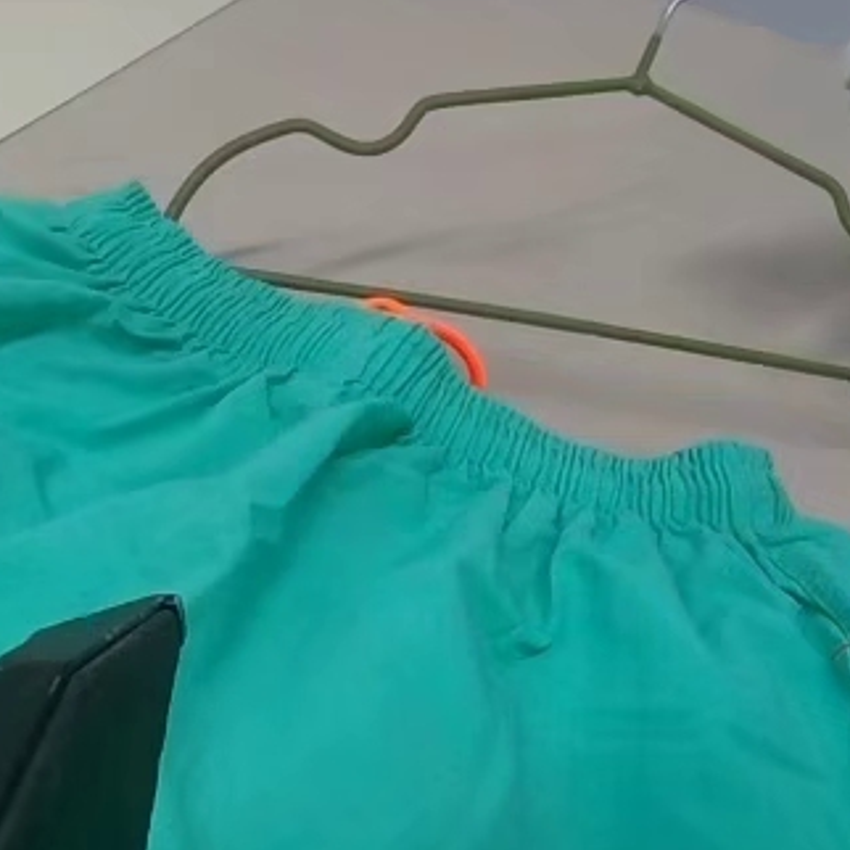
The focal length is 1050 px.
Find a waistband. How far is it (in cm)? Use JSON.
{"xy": [257, 326], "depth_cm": 28.5}
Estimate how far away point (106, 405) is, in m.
0.264
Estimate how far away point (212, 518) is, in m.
0.233
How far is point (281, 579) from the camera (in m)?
0.229
